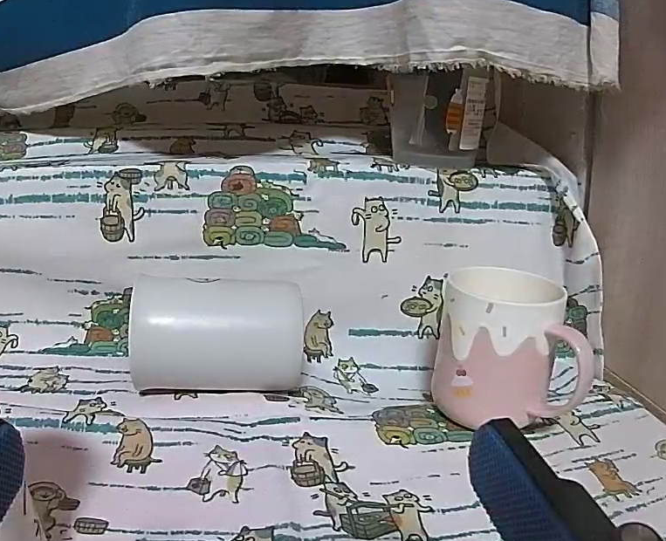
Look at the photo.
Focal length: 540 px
- Find the depth of the point at (596,82). Reply in plain English.
- Around 38.3 centimeters.
- is the point at (247,457) nearer to camera compared to the point at (244,277)
- yes
- Is the point at (641,352) more distant from the camera than 20 centimeters?
- yes
